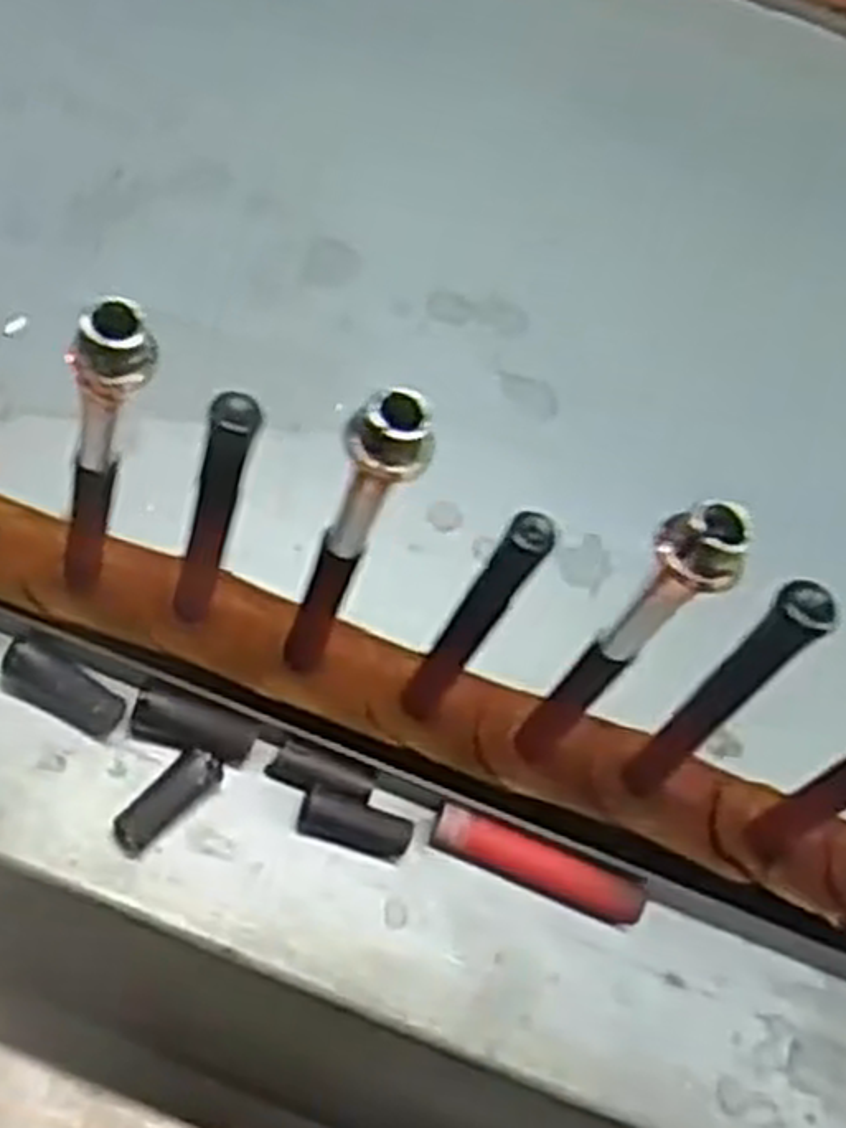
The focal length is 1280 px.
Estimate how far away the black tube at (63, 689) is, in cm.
53.0
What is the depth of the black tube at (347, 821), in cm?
52.6
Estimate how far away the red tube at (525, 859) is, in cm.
52.8
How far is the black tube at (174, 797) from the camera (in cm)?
51.6
